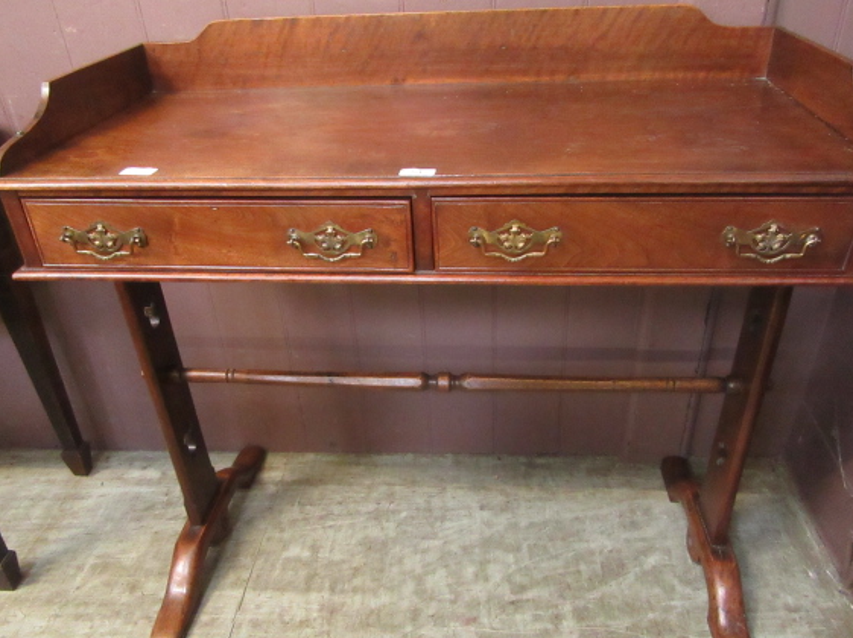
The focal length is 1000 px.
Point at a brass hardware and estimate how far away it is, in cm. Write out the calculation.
Position in the image: (771, 242)
Edge pixels: (724, 242), (820, 242)
Apparent size = 820 - 724 = 96 px
Actual size ≈ 9.8 cm
Depth = focal length · actual size / apparent size = 1000 · 9.8 / 96 = 102.1 cm
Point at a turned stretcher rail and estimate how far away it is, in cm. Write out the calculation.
Position in the image: (464, 382)
Edge pixels: (168, 377), (738, 386)
Apparent size = √((738 - 168)² + (386 - 377)²) = 570 px
Actual size ≈ 82.7 cm
Depth = focal length · actual size / apparent size = 1000 · 82.7 / 570 = 145.1 cm
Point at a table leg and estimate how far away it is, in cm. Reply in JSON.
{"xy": [726, 482], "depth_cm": 139.5}
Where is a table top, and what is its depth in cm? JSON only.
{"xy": [461, 134], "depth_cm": 112.3}
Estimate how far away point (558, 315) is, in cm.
156.3
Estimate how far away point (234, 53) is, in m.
1.318
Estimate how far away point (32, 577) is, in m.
1.548
